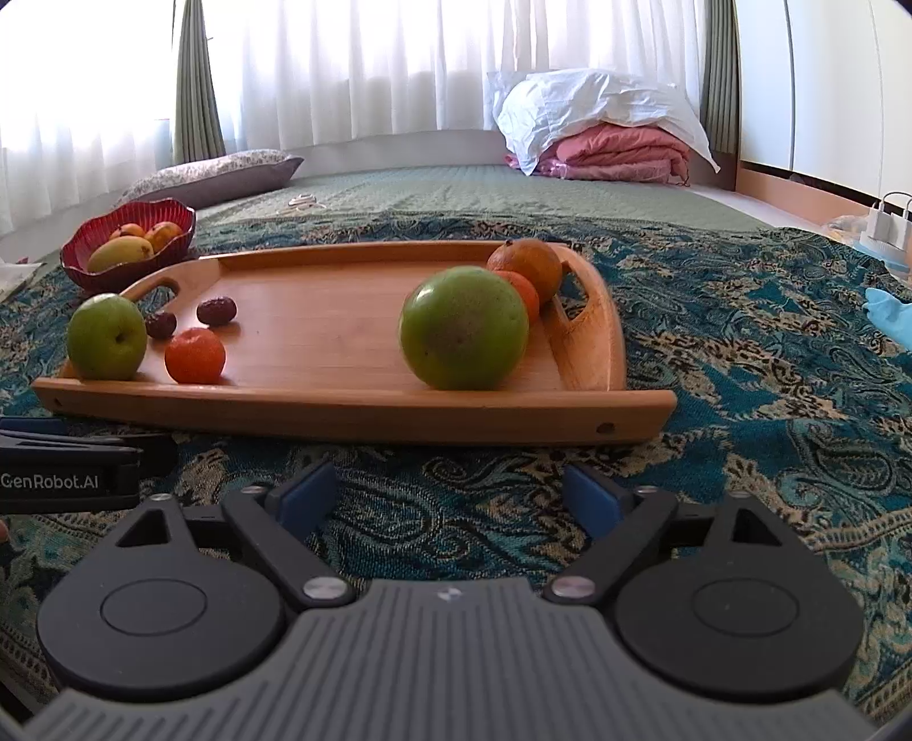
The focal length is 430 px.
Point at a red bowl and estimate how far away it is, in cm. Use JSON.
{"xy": [114, 274], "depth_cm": 39.6}
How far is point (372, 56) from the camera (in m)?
1.341
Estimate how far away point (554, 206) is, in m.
0.725
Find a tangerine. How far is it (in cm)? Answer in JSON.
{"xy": [195, 355], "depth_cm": 19.7}
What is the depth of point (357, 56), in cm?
133.8
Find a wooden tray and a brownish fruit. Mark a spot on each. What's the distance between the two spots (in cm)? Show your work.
Wooden tray: at (354, 411), depth ≈ 17.0 cm
Brownish fruit: at (526, 264), depth ≈ 25.5 cm
Offset across the image ≈ 11.8 cm
Depth offset = 25.5 - 17.0 = 8.5 cm
Straight-line distance = √(offset across the image² + depth offset²) = √(11.8² + 8.5²) = 14.5 cm
